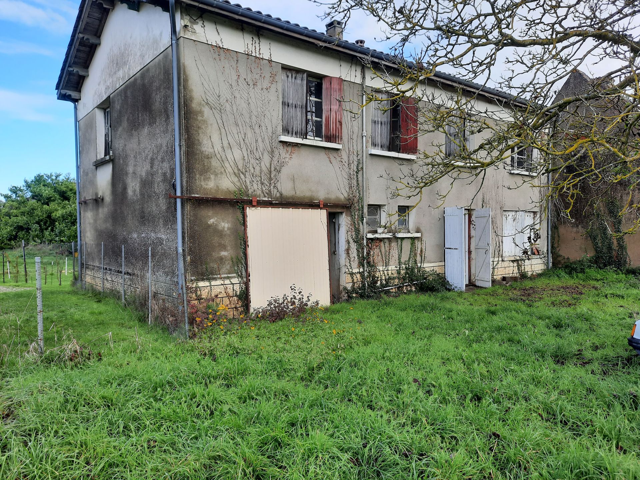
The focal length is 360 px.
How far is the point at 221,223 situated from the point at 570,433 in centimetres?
574

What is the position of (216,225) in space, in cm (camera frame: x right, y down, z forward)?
(-190, -27, 670)

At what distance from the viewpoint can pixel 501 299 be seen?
8812mm

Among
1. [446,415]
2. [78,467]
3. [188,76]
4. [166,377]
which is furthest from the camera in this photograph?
[188,76]

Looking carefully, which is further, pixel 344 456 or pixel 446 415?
pixel 446 415

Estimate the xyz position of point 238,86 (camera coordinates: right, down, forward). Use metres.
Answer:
(-1.57, -2.95, 6.99)

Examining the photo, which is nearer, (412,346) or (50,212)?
(412,346)

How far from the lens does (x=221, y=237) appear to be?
6.77m

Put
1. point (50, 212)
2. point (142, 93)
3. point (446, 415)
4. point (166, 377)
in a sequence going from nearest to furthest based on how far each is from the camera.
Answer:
point (446, 415) < point (166, 377) < point (142, 93) < point (50, 212)

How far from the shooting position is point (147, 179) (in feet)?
24.6

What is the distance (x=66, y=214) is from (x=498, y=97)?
82.9ft

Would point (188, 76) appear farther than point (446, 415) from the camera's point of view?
Yes

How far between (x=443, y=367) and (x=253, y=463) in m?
2.63

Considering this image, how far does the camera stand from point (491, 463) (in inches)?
110

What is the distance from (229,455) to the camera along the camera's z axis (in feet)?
9.43

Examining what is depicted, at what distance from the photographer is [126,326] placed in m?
6.74

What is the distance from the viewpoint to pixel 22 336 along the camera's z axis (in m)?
5.88

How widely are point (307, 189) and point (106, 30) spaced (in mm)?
6849

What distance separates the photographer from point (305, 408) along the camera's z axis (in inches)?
137

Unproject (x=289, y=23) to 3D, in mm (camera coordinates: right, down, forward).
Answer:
(-604, -4240, 7113)

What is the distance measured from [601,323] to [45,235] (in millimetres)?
29192

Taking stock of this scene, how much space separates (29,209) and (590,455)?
1214 inches

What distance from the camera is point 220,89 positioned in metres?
6.80
